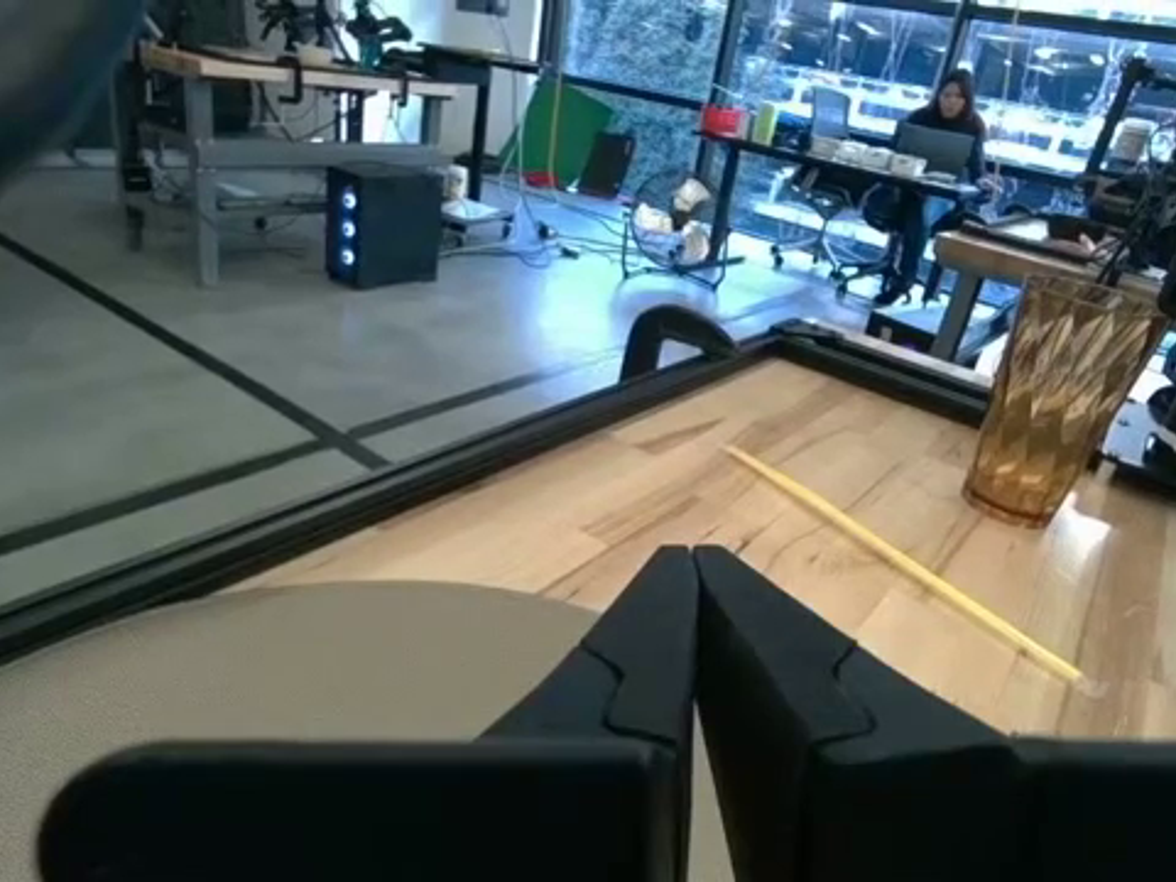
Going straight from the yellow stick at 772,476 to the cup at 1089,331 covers 21.4 cm.
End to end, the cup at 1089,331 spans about 16.2 cm.
